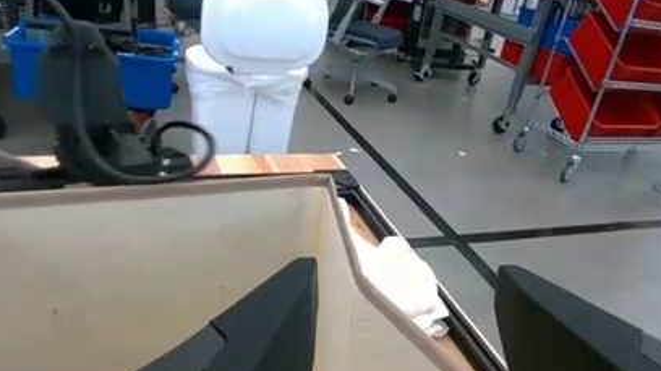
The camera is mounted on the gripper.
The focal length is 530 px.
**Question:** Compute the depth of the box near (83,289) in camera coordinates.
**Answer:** around 367 millimetres

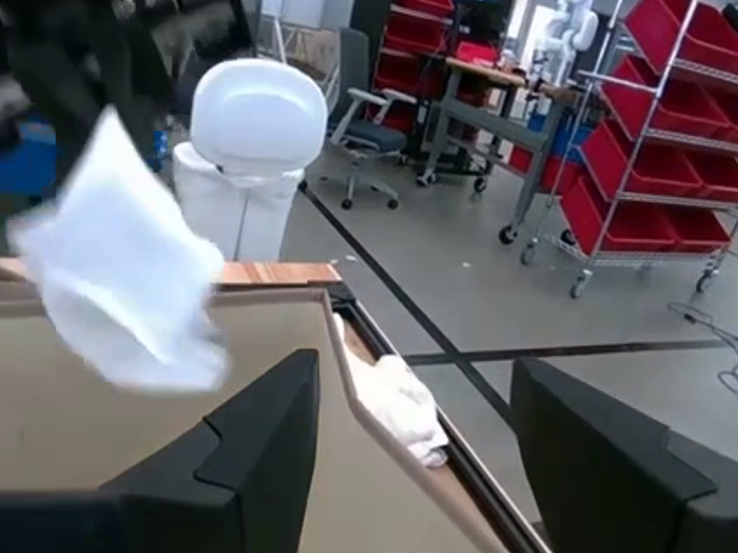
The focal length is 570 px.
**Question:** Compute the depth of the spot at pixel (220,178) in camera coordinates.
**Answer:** around 1929 millimetres

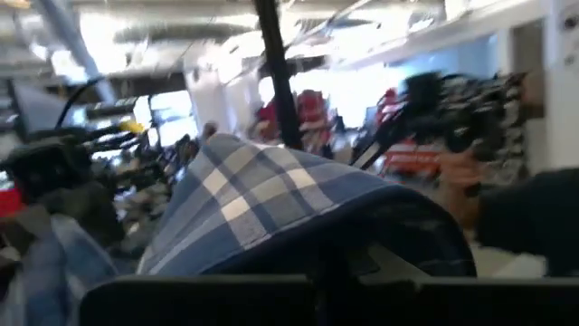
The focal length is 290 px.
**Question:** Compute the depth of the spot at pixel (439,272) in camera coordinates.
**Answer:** around 90 millimetres

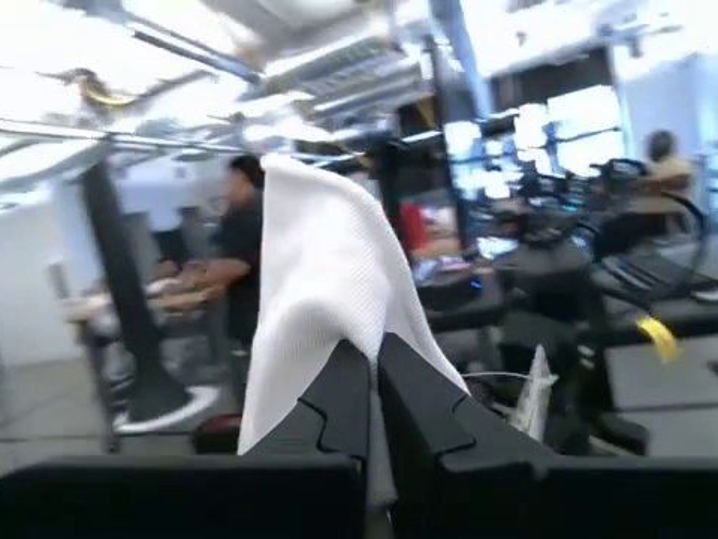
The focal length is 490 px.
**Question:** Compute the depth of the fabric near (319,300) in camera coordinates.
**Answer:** around 103 millimetres

